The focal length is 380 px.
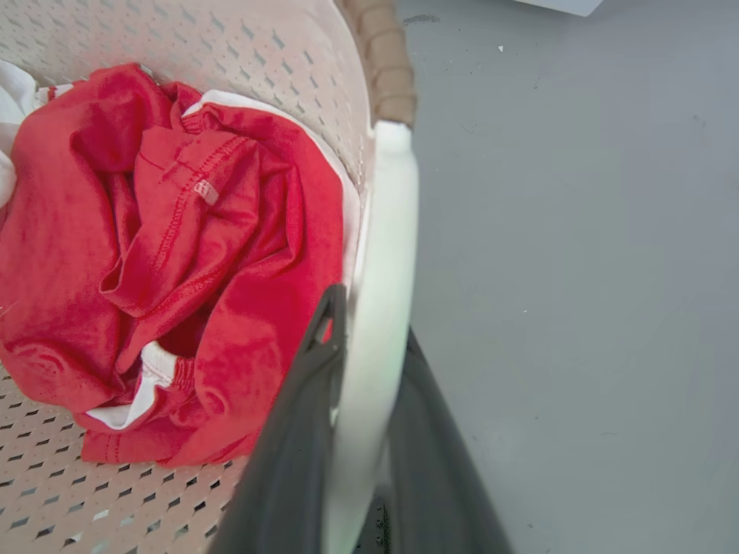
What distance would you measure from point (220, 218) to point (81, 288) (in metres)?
0.09

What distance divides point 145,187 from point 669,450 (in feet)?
1.20

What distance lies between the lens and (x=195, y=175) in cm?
19.5

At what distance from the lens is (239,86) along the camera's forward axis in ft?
0.67

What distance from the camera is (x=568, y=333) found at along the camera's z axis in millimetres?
250

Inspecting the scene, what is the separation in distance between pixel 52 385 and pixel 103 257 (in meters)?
0.08

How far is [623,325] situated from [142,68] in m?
0.34

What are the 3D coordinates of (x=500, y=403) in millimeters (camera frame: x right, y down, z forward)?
(87, 84, 254)

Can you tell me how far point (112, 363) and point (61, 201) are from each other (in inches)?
3.76

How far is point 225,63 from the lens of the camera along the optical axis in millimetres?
191

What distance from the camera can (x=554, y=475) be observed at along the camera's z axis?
25.4 centimetres

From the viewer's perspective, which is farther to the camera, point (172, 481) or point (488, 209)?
point (488, 209)

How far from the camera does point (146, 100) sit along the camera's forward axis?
0.21 metres

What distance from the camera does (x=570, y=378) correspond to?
9.84 inches

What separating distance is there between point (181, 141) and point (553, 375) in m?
0.27

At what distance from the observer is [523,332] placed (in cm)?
25.2

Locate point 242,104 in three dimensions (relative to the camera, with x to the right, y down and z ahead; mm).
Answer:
(-72, -97, 207)

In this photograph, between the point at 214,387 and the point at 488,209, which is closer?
the point at 214,387

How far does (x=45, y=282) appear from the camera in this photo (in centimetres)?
19.5

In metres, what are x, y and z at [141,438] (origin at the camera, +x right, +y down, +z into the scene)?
(-0.128, 0.091, 0.203)
